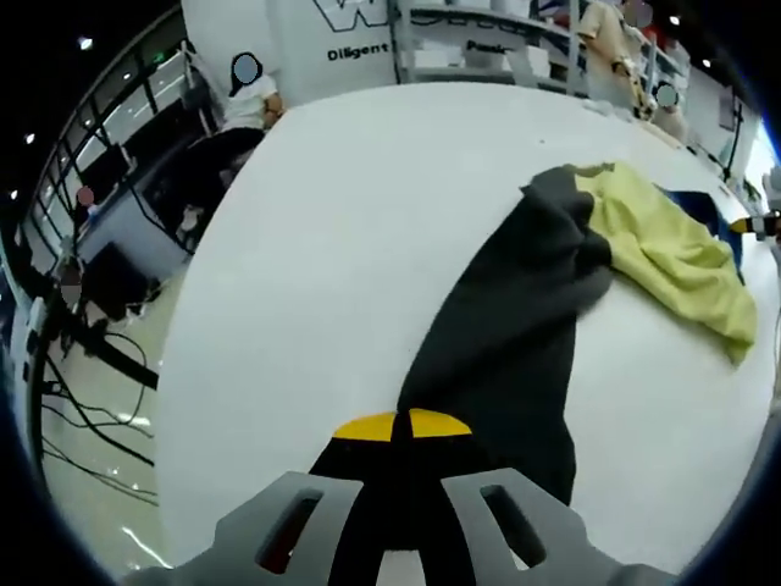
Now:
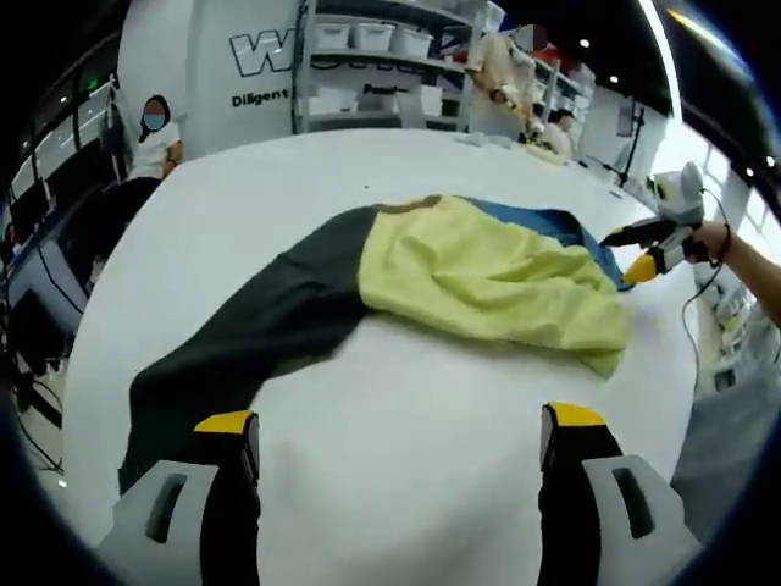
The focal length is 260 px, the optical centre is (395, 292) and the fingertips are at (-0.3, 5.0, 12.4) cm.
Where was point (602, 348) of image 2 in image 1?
[743, 341]
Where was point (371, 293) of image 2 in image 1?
[620, 256]
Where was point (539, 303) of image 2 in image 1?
[717, 292]
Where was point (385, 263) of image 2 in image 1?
[605, 226]
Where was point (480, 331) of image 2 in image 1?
[684, 309]
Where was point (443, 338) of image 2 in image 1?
[658, 308]
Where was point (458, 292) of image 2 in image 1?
[661, 267]
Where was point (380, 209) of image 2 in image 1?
[574, 171]
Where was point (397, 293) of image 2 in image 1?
[636, 260]
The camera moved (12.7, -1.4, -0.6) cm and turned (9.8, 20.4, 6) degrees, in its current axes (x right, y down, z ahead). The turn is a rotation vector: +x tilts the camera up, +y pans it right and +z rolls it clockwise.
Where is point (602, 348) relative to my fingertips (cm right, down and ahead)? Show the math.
In image 1: (743, 341)
Lens distortion: too large to triangulate
Estimated depth ~ 17.2 cm
Right of the camera ~ 18.3 cm
Down from the camera ~ 5.0 cm
Offset = (right, down, depth) - fingertips = (18.3, 5.0, 17.2) - (-0.3, 5.0, 12.4) = (18.6, 0.0, 4.8) cm
Between the fingers? no
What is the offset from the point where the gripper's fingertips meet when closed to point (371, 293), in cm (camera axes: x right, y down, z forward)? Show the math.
In image 1: (620, 256)
Lens distortion: too large to triangulate
Estimated depth ~ 20.2 cm
Right of the camera = (x - centre x) * depth / focal length = (371 - 395) * 20.2 / 260 = -1.9 cm
Down from the camera = (y - centre y) * depth / focal length = (293 - 292) * 20.2 / 260 = 0.1 cm
Offset = (right, down, depth) - fingertips = (-1.9, 0.1, 20.2) - (-0.3, 5.0, 12.4) = (-1.6, -4.9, 7.8) cm
Between the fingers? no
